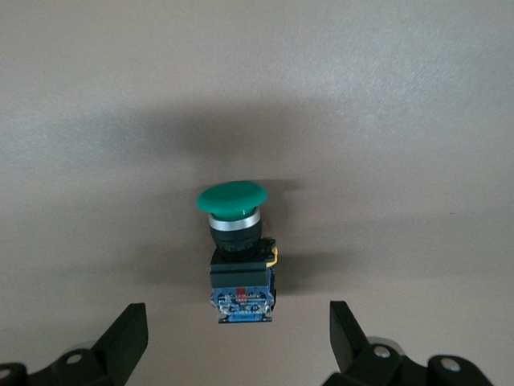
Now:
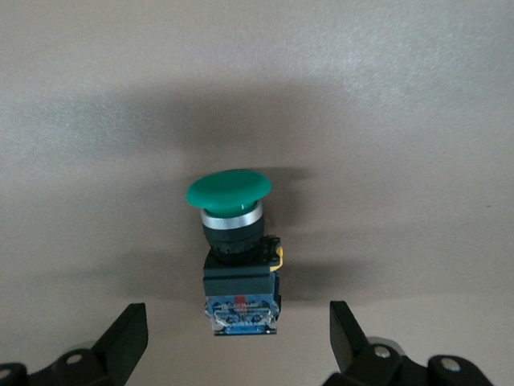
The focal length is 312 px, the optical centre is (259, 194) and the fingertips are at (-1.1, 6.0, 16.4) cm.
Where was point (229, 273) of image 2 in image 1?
[231, 267]
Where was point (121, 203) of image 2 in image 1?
[139, 209]
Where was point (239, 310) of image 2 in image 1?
[240, 300]
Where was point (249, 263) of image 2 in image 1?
[249, 260]
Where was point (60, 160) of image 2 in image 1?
[88, 172]
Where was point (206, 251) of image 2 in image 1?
[212, 249]
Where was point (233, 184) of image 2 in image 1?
[236, 193]
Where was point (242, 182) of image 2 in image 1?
[243, 192]
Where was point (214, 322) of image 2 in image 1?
[218, 311]
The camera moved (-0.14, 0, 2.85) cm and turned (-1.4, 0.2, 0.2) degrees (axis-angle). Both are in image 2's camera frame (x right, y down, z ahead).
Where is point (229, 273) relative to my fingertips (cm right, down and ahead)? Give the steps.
In image 1: (231, 267)
Lens distortion: small, but there's too little parallax to triangulate reliably
Depth: about 14.7 cm
Right of the camera = (x - centre x) * depth / focal length = (229 - 259) * 14.7 / 312 = -1.4 cm
Down from the camera = (y - centre y) * depth / focal length = (273 - 194) * 14.7 / 312 = 3.7 cm
From the fingertips = (right, down, depth) - fingertips = (-1.4, 3.7, 14.7) - (-1.1, 6.0, 16.4) = (-0.3, -2.3, -1.7) cm
Would closing now pinch that exact spot? no
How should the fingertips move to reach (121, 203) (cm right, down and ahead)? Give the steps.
In image 1: (139, 209)
Lens distortion: small
With the camera's turn undone = (139, 209) rotated by (1.4, -0.2, -0.2) degrees = (138, 202)
Disparity in x = 138 - 121 = 17 px
Pixels from centre = 138 - 259 = -121 px
Depth = (focal length * move right - pixels from centre * move ahead) / disparity = (312 * (-0.14) - (-121) * 2.85) / 17 = (-43.68 - (-344.85)) / 17 = 301.17 / 17 = 17.7 cm
Right of the camera = (x - centre x) * depth / focal length = (121 - 259) * 17.7 / 312 = -7.8 cm
Down from the camera = (y - centre y) * depth / focal length = (203 - 194) * 17.7 / 312 = 0.5 cm
From the fingertips = (right, down, depth) - fingertips = (-7.8, 0.5, 17.7) - (-1.1, 6.0, 16.4) = (-6.7, -5.5, 1.3) cm
Would closing now pinch that exact spot? no
